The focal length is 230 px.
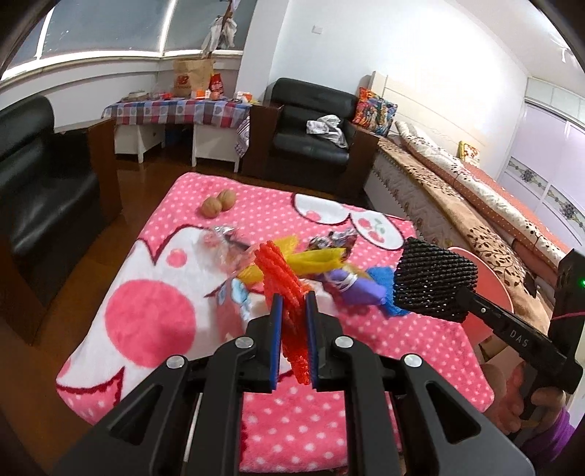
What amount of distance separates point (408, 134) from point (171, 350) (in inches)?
76.18

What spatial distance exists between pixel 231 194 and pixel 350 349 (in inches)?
13.90

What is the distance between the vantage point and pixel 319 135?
1.548 metres

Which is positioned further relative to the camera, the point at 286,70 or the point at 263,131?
the point at 286,70

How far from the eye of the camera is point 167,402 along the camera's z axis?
4.3cm

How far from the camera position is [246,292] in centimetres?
24.2

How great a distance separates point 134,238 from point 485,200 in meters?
1.694

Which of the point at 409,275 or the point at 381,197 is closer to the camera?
the point at 409,275

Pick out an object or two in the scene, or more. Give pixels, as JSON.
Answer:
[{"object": "red foam net", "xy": [279, 272]}]

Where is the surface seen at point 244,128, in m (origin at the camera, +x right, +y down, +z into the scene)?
(-0.322, -0.748, 1.347)

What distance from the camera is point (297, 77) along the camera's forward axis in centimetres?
169.2

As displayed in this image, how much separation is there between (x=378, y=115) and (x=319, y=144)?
28.70 inches

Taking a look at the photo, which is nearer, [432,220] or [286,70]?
[432,220]

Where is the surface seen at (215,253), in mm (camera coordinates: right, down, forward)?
(-108, 17, 302)

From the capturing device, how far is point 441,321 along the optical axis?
0.932 ft

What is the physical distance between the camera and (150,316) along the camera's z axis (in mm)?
200

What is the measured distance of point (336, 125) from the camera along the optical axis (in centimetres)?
164.8

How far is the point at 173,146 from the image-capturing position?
1.833 meters
